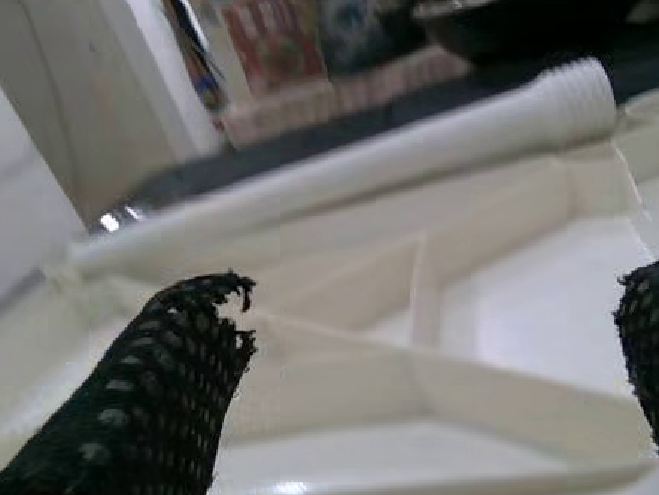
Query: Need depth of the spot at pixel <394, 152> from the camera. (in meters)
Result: Depth: 0.368 m.
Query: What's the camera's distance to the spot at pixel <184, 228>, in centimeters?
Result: The depth is 41.4 cm.
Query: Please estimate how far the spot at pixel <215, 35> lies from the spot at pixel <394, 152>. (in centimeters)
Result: They're about 83.9 cm apart.
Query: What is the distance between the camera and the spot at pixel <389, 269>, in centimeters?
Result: 30.8 cm from the camera.
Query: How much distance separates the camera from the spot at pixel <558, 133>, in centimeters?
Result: Its depth is about 33.7 cm.
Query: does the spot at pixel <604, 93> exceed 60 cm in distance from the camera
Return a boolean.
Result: false
